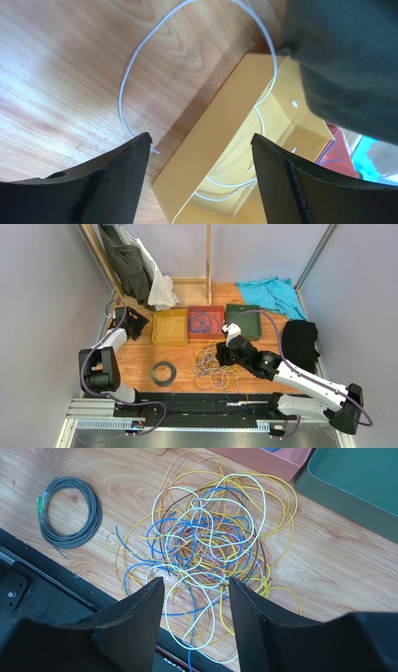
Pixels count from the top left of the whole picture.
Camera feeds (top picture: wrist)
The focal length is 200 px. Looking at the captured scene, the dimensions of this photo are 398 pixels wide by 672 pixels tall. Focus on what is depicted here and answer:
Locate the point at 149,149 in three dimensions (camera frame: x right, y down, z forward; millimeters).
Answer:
(-38, 26, 146)

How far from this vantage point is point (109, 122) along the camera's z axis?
182 millimetres

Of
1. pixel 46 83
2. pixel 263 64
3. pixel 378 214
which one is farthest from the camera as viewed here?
pixel 263 64

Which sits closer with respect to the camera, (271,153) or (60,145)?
(271,153)

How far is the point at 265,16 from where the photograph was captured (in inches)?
9.42

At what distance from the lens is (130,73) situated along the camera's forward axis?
0.584ft

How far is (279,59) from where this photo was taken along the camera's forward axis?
19.5 cm

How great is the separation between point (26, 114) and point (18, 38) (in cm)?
5.2

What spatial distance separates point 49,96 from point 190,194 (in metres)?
0.140

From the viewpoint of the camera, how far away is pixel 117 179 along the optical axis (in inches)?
3.60

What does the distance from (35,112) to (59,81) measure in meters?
0.029

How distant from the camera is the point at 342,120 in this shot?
0.163 m

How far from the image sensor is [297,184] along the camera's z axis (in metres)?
0.079

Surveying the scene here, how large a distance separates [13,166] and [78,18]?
0.401ft

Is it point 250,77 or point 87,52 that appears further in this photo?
point 250,77

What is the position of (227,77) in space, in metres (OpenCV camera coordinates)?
(0.031, -0.043, 0.238)

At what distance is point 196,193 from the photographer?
0.265 meters
